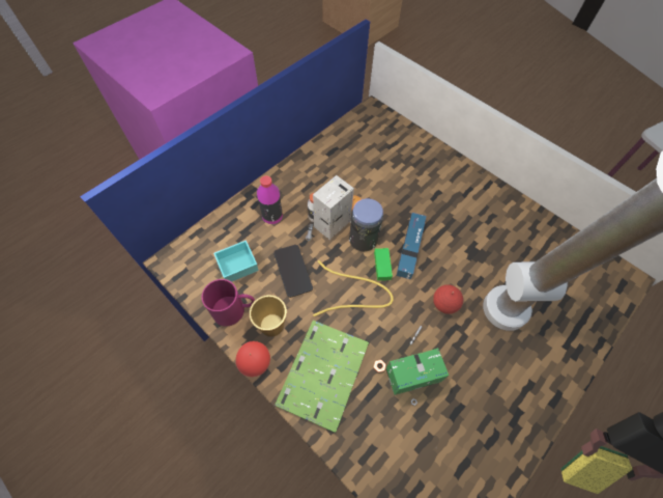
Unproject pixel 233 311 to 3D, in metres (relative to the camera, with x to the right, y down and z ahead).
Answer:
(-0.242, 0.155, 1.011)

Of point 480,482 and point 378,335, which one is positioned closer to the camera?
point 480,482

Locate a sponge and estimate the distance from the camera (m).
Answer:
[596,469], 0.710 m

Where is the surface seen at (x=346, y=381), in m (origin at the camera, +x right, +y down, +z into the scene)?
(0.037, 0.321, 0.994)

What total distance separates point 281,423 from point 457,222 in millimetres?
1141

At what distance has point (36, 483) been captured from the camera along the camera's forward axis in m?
1.624

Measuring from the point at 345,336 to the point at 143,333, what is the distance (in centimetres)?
129.2

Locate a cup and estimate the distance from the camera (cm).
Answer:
(268, 314), 107.7 cm

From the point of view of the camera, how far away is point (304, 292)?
1.109 m

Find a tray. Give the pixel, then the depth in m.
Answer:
[236, 261], 1.156 m

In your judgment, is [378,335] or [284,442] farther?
[284,442]

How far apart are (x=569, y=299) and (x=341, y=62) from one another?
1001 mm

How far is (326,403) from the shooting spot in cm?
96.8

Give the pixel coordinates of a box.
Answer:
[416, 371]

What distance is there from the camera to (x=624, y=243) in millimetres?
647

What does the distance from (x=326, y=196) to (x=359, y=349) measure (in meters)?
0.403

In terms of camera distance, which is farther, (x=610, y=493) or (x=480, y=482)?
(x=610, y=493)

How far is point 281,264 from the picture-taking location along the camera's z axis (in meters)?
1.150

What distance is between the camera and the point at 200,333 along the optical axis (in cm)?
183.2

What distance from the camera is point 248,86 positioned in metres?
1.891

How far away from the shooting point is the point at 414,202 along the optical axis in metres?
1.273
